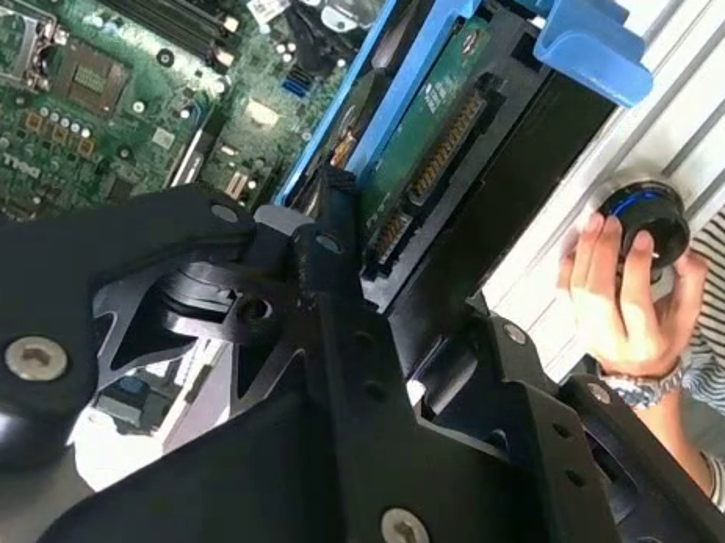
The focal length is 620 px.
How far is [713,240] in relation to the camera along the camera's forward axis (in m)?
0.723

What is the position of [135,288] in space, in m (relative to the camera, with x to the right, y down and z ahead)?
(-0.034, 0.003, 0.091)

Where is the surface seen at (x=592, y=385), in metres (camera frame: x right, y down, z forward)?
(0.044, 0.022, 0.120)

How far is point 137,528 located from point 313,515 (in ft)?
0.062

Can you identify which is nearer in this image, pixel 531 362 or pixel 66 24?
pixel 531 362

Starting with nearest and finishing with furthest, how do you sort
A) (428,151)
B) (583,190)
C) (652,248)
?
(428,151) < (652,248) < (583,190)

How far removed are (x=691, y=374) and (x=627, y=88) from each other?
86.3 centimetres

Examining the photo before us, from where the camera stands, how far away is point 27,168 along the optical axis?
1.422ft

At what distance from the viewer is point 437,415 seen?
0.127 metres

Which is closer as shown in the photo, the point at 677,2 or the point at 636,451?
the point at 636,451

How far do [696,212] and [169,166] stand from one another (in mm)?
399

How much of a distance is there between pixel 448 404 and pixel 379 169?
55 millimetres

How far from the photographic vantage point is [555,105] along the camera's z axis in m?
0.108

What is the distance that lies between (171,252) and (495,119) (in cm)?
6.1

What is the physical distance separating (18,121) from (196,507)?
0.435 meters

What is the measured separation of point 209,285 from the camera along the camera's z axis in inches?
4.11

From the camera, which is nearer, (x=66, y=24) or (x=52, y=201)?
(x=66, y=24)

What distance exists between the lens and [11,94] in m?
0.407

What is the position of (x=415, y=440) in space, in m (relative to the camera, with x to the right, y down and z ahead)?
(0.007, 0.021, 0.077)

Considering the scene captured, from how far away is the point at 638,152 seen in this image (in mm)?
460

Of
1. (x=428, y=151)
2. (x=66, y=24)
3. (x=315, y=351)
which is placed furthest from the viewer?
(x=66, y=24)

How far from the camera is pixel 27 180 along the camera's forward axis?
438mm

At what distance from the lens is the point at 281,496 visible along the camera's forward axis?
6.9 cm
